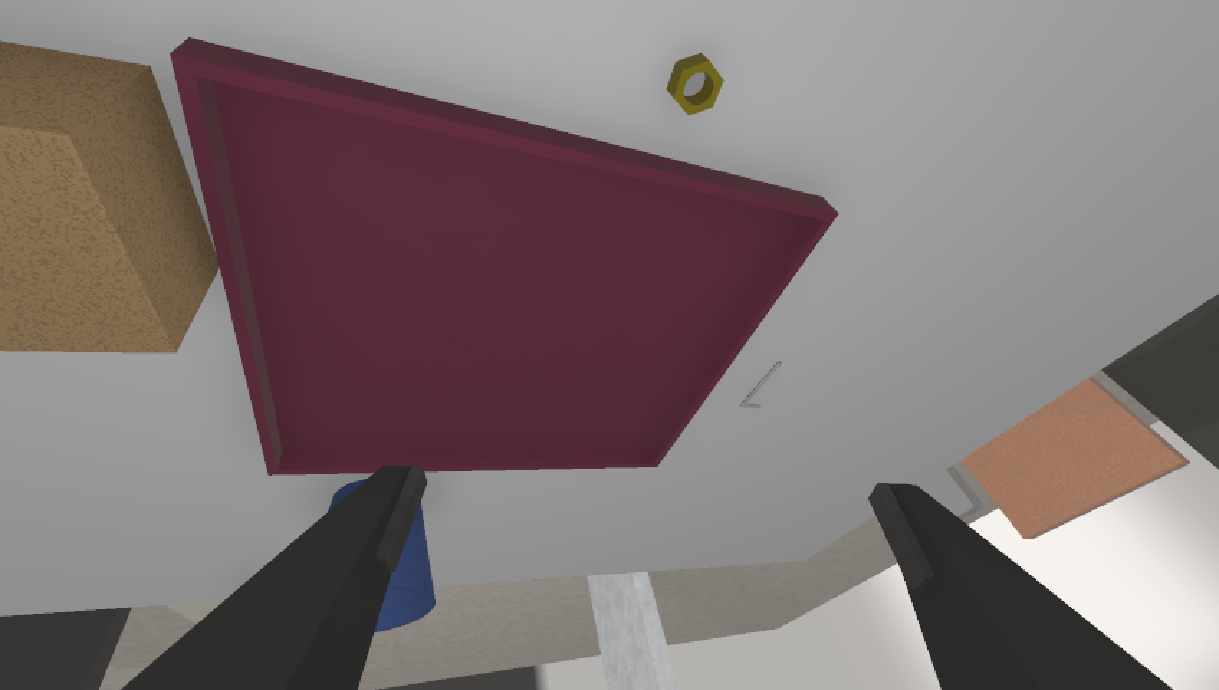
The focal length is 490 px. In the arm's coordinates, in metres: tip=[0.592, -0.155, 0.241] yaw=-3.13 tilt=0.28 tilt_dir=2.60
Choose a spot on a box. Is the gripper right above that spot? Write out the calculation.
Box: at (94, 209)
Spot straight below the gripper: (541, 121)
Offset right in the picture ≈ -0.139 m
Offset up in the picture ≈ 0.006 m, ignoring height (the point only appears below the landing spot because of the viewpoint)
Picture right, in the arm's axes = (cos(yaw), sin(yaw)) = (cos(-3.13), sin(-3.13)) = (-1.000, -0.012)
Picture up, in the arm's axes = (-sin(yaw), cos(yaw)) = (0.012, -1.000)
Move = offset right · picture right + offset up · picture up = -0.139 · (-1.000, -0.012) + 0.006 · (0.012, -1.000) = (0.139, -0.004) m
Goal = tip + move = (0.592, -0.155) + (0.139, -0.004) = (0.731, -0.159) m
Distance to move = √(0.139² + (-0.004)²) = 0.139 m
Lined up (within 0.02 m)? 0.139 ≥ 0.02, so no
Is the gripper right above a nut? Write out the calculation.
Nut: at (705, 92)
Spot straight below the gripper: (541, 121)
Offset right in the picture ≈ 0.071 m
Offset up in the picture ≈ 0.010 m
Picture right, in the arm's axes = (cos(yaw), sin(yaw)) = (cos(-3.13), sin(-3.13)) = (-1.000, -0.012)
Picture up, in the arm's axes = (-sin(yaw), cos(yaw)) = (0.012, -1.000)
Move = offset right · picture right + offset up · picture up = 0.071 · (-1.000, -0.012) + 0.010 · (0.012, -1.000) = (-0.071, -0.011) m
Goal = tip + move = (0.592, -0.155) + (-0.071, -0.011) = (0.521, -0.166) m
Distance to move = √((-0.071)² + (-0.011)²) = 0.072 m
Lined up (within 0.02 m)? 0.072 ≥ 0.02, so no
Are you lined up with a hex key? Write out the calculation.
Hex key: at (756, 388)
Spot straight below the gripper: (541, 121)
Offset right in the picture ≈ 0.158 m
Offset up in the picture ≈ -0.220 m
Picture right, in the arm's axes = (cos(yaw), sin(yaw)) = (cos(-3.13), sin(-3.13)) = (-1.000, -0.012)
Picture up, in the arm's axes = (-sin(yaw), cos(yaw)) = (0.012, -1.000)
Move = offset right · picture right + offset up · picture up = 0.158 · (-1.000, -0.012) + (-0.220) · (0.012, -1.000) = (-0.161, 0.218) m
Goal = tip + move = (0.592, -0.155) + (-0.161, 0.218) = (0.431, 0.063) m
Distance to move = √((-0.161)² + 0.218²) = 0.271 m
Lined up (within 0.02 m)? 0.271 ≥ 0.02, so no
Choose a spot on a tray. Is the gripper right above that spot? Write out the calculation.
Tray: at (469, 275)
Spot straight below the gripper: (541, 121)
Offset right in the picture ≈ -0.043 m
Offset up in the picture ≈ -0.075 m
Picture right, in the arm's axes = (cos(yaw), sin(yaw)) = (cos(-3.13), sin(-3.13)) = (-1.000, -0.012)
Picture up, in the arm's axes = (-sin(yaw), cos(yaw)) = (0.012, -1.000)
Move = offset right · picture right + offset up · picture up = -0.043 · (-1.000, -0.012) + (-0.075) · (0.012, -1.000) = (0.042, 0.076) m
Goal = tip + move = (0.592, -0.155) + (0.042, 0.076) = (0.634, -0.079) m
Distance to move = √(0.042² + 0.076²) = 0.087 m
Lined up (within 0.02 m)? 0.087 ≥ 0.02, so no
